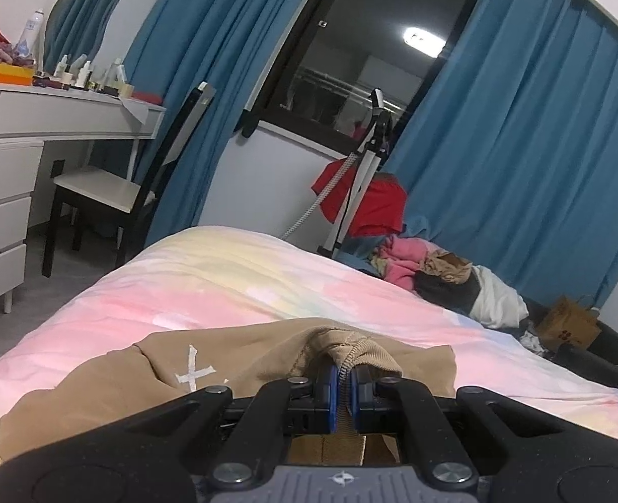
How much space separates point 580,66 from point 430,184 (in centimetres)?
119.3

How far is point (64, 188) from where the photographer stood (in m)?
1.261

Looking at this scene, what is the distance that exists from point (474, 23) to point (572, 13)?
706 mm

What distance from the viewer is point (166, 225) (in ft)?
6.087

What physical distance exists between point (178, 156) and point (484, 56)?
157.0 cm

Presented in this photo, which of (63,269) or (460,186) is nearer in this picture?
(63,269)

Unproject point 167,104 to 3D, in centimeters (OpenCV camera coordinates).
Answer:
(-72.8, -75.2, 171.9)

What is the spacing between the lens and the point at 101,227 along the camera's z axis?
1807mm

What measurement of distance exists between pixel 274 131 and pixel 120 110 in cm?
80.1

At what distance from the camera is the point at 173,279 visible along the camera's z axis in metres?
0.511

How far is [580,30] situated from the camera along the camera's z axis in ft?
4.774

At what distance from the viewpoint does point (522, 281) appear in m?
1.827

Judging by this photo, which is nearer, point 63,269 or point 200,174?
point 63,269

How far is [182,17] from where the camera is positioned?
1.622 m

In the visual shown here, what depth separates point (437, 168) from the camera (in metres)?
1.726

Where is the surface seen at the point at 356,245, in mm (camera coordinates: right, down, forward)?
(212, -26, 1677)

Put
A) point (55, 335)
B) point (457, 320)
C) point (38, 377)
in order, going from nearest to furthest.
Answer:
point (38, 377) < point (55, 335) < point (457, 320)
